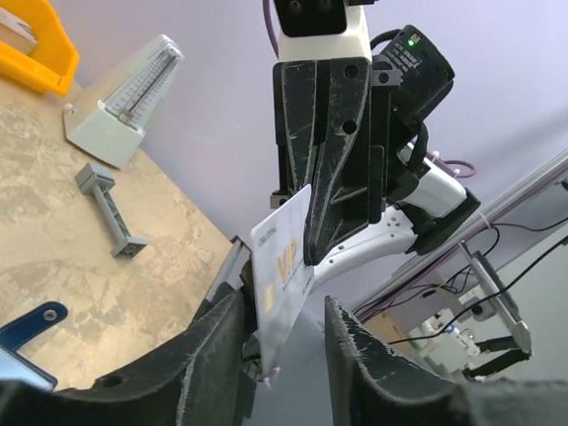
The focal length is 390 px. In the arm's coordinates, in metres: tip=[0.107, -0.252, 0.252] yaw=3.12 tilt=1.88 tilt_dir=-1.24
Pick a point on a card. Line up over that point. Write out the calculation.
Card: at (283, 279)
Where the gripper would land: (282, 304)
Gap right in the image ≈ -0.004 m
Gap up in the image ≈ 0.009 m
Image right, in the arm's axes = (cos(yaw), sin(yaw)) = (cos(3.12), sin(3.12)) = (-1.000, 0.022)
Image up, in the arm's axes = (-sin(yaw), cos(yaw)) = (-0.022, -1.000)
Move = gap right · image right + gap up · image up = -0.004 · (-1.000, 0.022) + 0.009 · (-0.022, -1.000) = (0.004, -0.009) m
Goal = tip + move = (0.107, -0.252) + (0.004, -0.009) = (0.111, -0.261) m
Distance to move = √(0.004² + (-0.009)²) = 0.010 m
Lined up before the move (within 0.02 m)? 0.010 < 0.02, so yes
